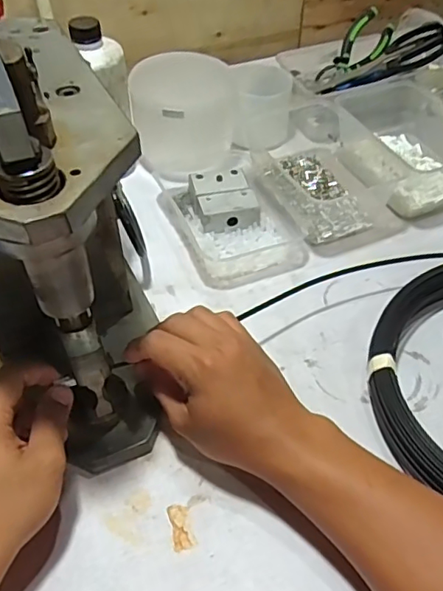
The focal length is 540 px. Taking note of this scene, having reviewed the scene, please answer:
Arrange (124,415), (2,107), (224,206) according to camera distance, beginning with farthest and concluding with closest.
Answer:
(224,206) → (124,415) → (2,107)

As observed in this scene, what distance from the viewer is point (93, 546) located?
0.367 meters

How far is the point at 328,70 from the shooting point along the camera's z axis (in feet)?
2.457

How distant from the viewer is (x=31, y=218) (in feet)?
0.872

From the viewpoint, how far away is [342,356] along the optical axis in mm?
484

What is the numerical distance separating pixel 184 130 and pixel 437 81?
324 millimetres

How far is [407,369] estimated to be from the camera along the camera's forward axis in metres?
0.473

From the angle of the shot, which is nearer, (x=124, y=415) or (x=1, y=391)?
(x=1, y=391)

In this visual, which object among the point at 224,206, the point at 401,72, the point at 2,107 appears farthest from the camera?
the point at 401,72

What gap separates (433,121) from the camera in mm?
691

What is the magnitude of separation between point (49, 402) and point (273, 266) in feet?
0.905

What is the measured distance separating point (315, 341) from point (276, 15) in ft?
2.309

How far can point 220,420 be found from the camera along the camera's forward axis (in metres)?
0.358

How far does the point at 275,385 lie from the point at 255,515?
0.098 metres

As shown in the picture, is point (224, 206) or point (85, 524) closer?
point (85, 524)

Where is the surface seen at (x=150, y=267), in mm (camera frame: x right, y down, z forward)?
(-74, -28, 565)

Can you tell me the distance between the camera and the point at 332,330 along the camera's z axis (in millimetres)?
505

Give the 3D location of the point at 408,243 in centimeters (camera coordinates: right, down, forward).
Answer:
(20.2, -5.5, 58.9)

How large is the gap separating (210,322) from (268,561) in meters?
0.170

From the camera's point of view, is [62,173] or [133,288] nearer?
[62,173]

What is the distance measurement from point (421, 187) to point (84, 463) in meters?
0.453

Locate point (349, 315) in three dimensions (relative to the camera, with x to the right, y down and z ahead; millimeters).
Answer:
(122, 19, 517)

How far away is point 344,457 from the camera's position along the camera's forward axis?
34.9 centimetres
